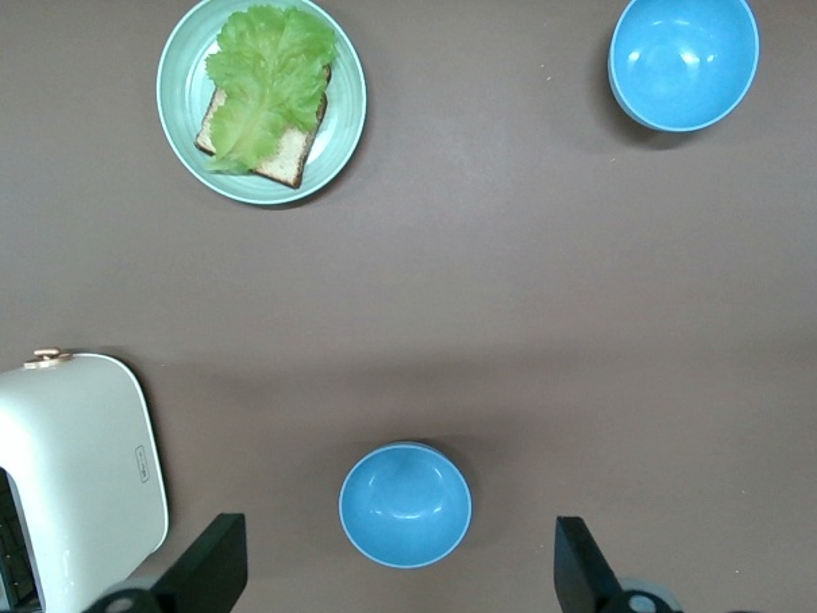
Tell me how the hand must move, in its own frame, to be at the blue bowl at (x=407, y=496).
22 mm to the left / 155 mm down / 397 mm forward
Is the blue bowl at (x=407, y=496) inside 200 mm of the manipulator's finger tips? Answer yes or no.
no
